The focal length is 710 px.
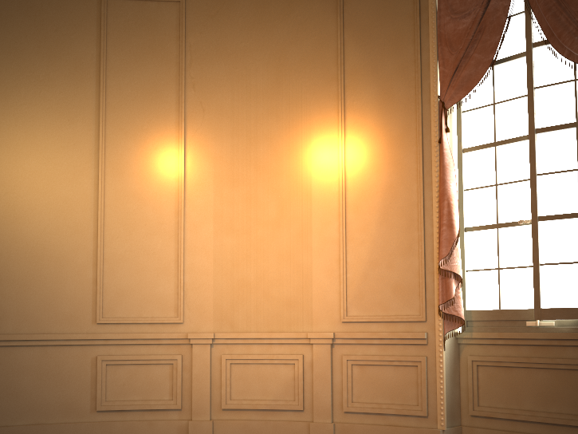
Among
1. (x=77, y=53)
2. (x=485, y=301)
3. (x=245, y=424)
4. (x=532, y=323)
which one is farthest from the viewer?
(x=77, y=53)

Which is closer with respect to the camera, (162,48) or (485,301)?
(485,301)

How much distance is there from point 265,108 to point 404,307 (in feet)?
6.73

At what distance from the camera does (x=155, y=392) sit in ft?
18.9

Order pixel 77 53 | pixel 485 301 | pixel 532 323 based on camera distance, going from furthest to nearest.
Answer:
pixel 77 53
pixel 485 301
pixel 532 323

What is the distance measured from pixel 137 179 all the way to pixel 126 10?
1463mm

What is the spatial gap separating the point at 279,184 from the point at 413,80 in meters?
1.36

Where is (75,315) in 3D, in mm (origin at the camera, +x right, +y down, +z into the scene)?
(-1746, 805, 5742)

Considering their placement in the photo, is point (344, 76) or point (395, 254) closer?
point (395, 254)

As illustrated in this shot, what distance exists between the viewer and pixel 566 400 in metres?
4.74

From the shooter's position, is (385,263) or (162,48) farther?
(162,48)

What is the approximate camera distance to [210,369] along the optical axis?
5754 millimetres

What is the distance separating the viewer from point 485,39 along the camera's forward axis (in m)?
5.27

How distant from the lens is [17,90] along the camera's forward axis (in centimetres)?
586

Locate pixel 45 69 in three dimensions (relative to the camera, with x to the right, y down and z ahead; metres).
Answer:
(-2.02, -1.21, 5.96)

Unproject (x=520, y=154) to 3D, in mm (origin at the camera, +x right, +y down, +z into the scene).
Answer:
(1698, -455, 5216)

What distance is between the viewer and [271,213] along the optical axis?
19.5ft

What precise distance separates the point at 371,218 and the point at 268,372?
1.52m

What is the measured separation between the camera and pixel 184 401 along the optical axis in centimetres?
576

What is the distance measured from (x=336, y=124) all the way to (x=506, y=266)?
1793mm

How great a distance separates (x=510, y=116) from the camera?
531 centimetres

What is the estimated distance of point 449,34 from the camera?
5.49 metres

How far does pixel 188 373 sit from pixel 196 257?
3.19 ft
